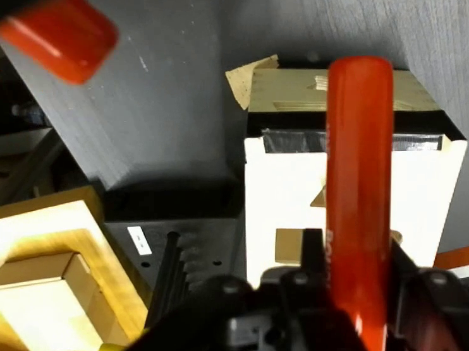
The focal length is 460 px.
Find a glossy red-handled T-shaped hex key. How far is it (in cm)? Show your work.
Position in the image: (359, 168)
Edges: (326, 208), (389, 209)
Apparent size = √((389 - 326)² + (209 - 208)²) = 63 px
Real size ≈ 1.9 cm
Depth = focal length · real size / apparent size = 460 · 1.9 / 63 = 13.9 cm
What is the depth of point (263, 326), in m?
0.119
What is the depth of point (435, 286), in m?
0.125
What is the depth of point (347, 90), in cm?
14.1
